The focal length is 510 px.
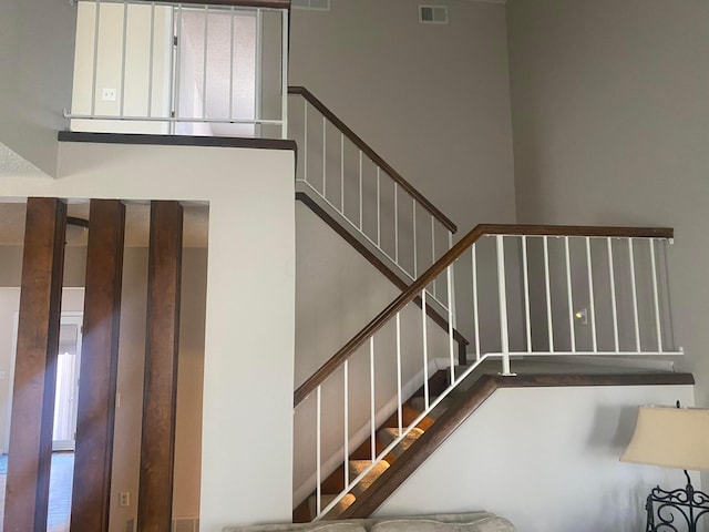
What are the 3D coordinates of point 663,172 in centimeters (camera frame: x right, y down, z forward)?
(179, -54, 297)

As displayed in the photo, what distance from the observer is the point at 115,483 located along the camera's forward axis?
155 inches

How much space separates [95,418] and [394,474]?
1.45 m

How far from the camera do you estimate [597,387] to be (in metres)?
2.65

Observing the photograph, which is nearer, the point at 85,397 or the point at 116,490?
the point at 85,397

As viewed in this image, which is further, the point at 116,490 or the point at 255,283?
the point at 116,490

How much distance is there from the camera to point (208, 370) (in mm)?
2428

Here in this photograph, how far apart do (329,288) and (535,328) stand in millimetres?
2130

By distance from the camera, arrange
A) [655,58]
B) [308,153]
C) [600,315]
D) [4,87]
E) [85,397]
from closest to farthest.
[4,87] → [85,397] → [655,58] → [600,315] → [308,153]

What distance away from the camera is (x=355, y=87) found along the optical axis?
16.7ft

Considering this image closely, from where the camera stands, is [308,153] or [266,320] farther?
[308,153]

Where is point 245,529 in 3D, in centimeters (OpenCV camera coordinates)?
(-48, 116, 227)

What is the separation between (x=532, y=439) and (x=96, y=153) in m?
2.58

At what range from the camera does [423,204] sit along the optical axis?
4.13m

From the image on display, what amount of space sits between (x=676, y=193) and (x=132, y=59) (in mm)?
3662

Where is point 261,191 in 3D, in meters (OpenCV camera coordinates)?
(-0.46, -0.37, 2.56)

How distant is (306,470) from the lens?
11.6 feet

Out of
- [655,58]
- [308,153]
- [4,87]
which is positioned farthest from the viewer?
[308,153]

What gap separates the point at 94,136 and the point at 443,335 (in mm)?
2594

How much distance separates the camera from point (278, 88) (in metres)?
4.95

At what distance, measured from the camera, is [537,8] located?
4.68 m

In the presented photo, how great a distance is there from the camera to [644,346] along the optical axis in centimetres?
315

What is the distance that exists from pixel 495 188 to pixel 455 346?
192cm
